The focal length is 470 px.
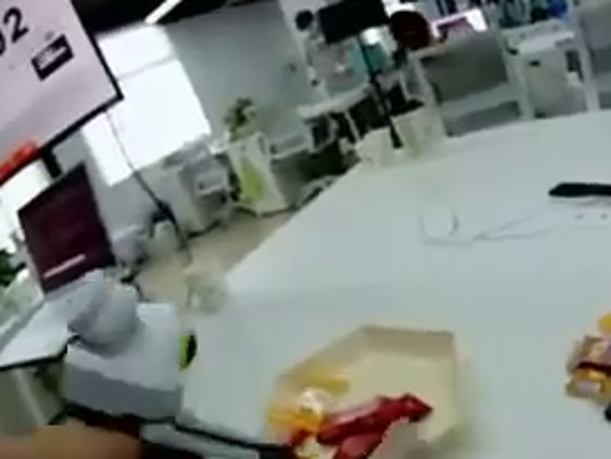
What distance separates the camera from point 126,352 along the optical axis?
231 mm

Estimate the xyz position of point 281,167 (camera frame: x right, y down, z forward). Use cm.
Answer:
(-21.3, -54.8, 419.1)

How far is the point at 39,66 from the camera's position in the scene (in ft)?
2.46

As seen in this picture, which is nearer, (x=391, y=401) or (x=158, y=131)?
(x=391, y=401)

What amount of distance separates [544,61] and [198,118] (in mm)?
4227

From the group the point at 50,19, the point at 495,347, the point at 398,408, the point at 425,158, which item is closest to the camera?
the point at 398,408

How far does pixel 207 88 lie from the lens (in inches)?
226.03

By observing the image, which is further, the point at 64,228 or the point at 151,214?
the point at 151,214

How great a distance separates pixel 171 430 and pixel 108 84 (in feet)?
2.33

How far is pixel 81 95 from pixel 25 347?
0.50 metres

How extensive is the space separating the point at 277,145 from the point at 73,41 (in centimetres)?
341.1

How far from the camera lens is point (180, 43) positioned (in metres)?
5.53

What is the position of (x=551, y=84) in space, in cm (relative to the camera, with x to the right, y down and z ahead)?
(136.2, -86.4, 235.7)

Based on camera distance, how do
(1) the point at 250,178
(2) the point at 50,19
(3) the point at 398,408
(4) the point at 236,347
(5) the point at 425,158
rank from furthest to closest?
(1) the point at 250,178 → (5) the point at 425,158 → (2) the point at 50,19 → (4) the point at 236,347 → (3) the point at 398,408

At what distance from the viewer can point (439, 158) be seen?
3.591 ft

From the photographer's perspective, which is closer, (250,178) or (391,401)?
(391,401)

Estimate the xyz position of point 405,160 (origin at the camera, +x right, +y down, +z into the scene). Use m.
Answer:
(0.255, -0.180, 1.205)

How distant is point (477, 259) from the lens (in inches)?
23.19

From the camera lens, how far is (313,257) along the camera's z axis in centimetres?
84.6

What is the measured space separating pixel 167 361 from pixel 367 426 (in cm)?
20.5

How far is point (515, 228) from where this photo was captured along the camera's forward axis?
0.62 metres

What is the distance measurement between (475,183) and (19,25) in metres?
0.92

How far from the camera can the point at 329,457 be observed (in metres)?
0.38
